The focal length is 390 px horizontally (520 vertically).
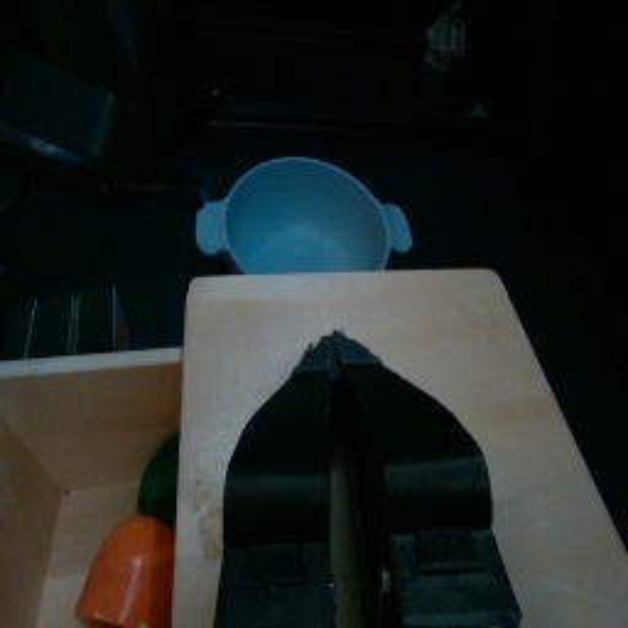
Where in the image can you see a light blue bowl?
(300, 217)

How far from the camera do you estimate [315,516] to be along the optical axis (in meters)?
0.071

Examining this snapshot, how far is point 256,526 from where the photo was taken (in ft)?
0.236

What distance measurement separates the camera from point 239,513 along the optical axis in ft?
0.235
